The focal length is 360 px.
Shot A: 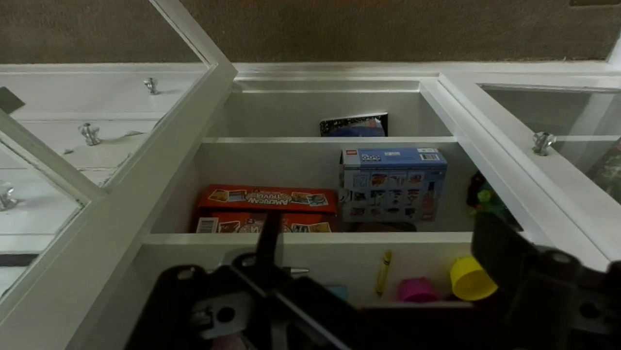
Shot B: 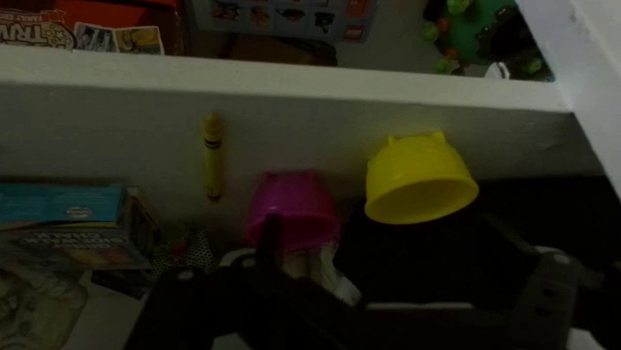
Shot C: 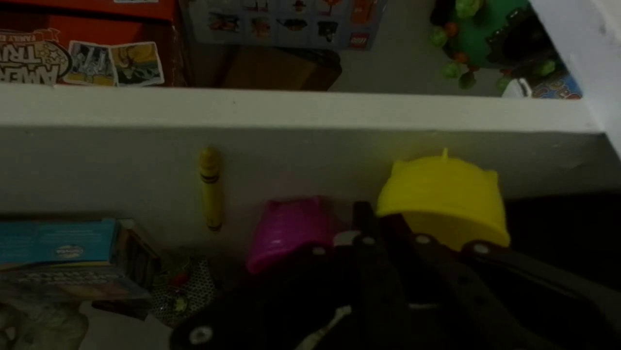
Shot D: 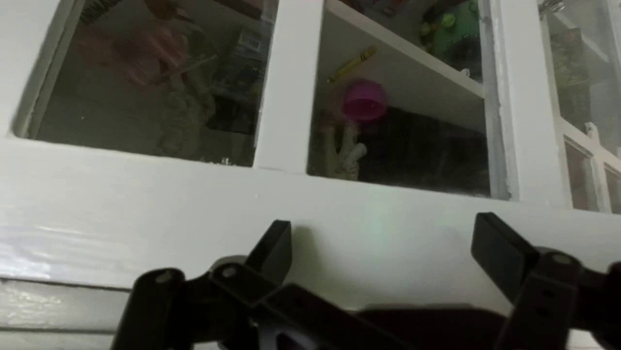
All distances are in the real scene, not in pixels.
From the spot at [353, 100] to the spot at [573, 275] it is 39.8 centimetres.
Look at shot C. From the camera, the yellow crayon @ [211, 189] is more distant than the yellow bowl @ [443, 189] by 2.7 centimetres.
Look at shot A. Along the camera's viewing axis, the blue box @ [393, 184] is 70.2 centimetres out.
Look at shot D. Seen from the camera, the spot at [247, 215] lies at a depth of 16.6 centimetres.
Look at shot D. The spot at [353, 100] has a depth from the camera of 48.1 centimetres.
